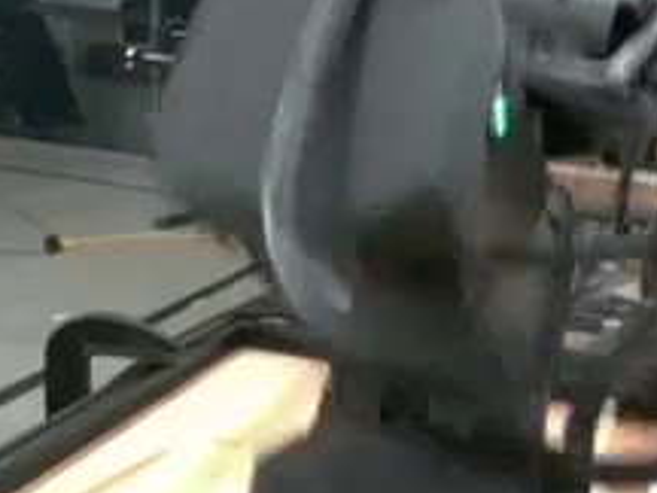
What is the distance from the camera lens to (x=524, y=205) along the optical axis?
0.196 metres

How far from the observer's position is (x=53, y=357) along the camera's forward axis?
756 mm

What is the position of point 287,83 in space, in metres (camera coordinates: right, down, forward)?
(-0.006, -0.028, 0.179)

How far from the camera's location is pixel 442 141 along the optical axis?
6.63 inches

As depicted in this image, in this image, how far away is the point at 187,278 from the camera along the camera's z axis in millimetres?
4066

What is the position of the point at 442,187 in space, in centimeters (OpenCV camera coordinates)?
(2.0, -1.0, 16.8)

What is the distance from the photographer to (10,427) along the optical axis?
2.666m

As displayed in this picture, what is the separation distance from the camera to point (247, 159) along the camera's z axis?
0.574ft

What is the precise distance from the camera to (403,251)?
17.9 cm

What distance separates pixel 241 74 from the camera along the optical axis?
186mm

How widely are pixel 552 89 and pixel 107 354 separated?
56.9 cm

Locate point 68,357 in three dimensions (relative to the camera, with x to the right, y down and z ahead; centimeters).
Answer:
(-18.6, 8.3, 75.3)

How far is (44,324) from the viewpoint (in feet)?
11.298
